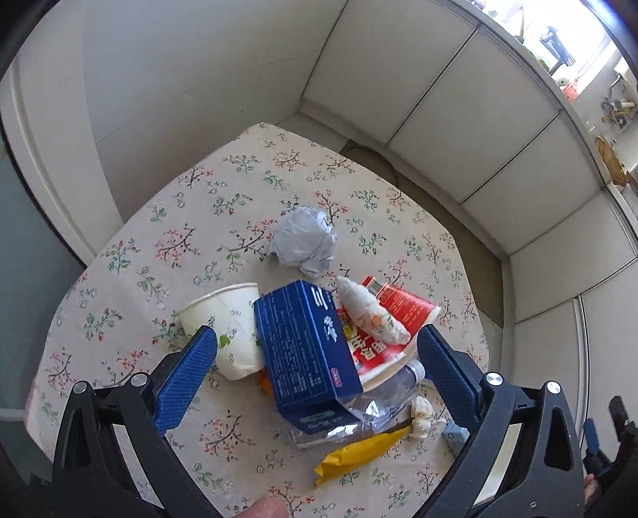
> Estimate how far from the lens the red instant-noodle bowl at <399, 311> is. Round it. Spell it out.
Ten inches.
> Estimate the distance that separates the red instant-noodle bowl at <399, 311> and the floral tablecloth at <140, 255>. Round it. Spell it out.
Eleven inches.
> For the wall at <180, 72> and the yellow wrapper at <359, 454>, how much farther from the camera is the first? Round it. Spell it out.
Four inches.
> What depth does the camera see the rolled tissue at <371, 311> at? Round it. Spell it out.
Nine inches.
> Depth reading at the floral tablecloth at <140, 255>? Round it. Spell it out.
Nine inches.
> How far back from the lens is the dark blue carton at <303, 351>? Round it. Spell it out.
Seven inches.
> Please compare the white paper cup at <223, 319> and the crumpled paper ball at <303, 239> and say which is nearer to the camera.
The white paper cup.
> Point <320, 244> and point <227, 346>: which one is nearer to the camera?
Point <227, 346>.
